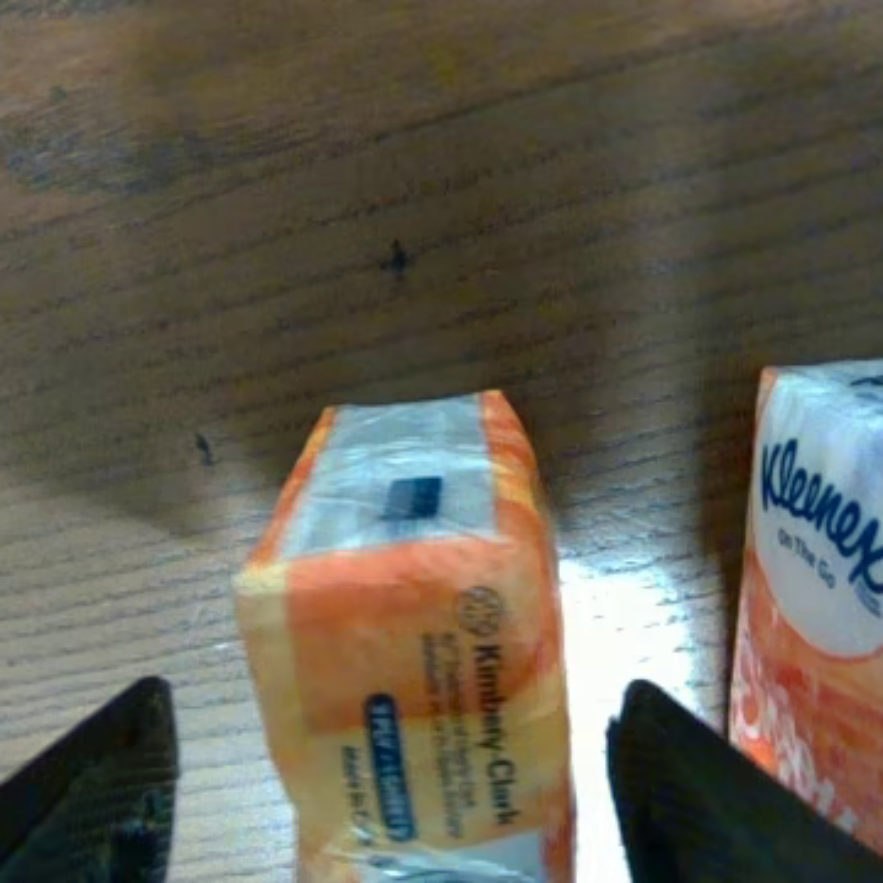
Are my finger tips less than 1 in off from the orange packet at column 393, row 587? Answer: no
